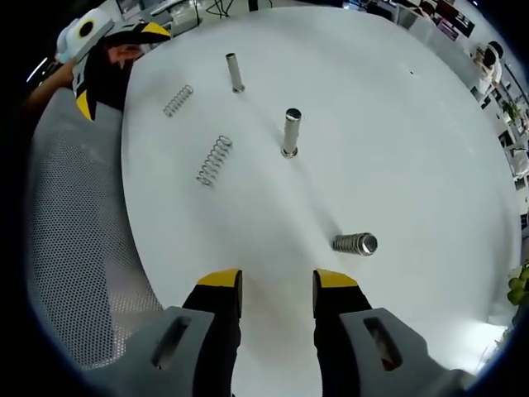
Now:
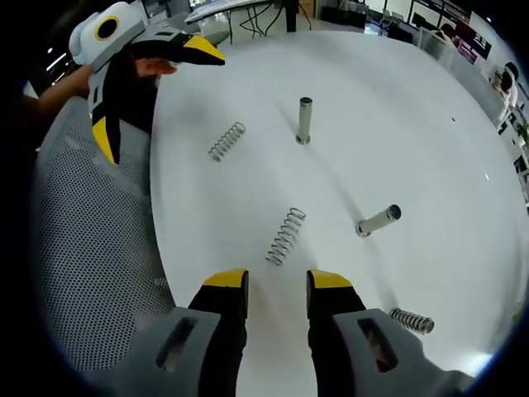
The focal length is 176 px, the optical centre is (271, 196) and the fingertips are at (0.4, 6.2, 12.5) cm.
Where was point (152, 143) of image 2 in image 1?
[123, 116]
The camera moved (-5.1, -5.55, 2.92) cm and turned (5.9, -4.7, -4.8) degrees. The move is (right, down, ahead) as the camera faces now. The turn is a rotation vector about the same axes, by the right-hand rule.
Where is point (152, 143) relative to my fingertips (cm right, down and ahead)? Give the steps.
Match in image 1: (123, 116)
Lens distortion: too large to triangulate
Estimated depth ≈ 21.9 cm
Right of the camera ≈ -18.5 cm
Down from the camera ≈ -8.3 cm
Offset = (right, down, depth) − fingertips = (-18.5, -8.3, 21.9) − (0.4, 6.2, 12.5) = (-18.9, -14.5, 9.4) cm
Between the fingers? no
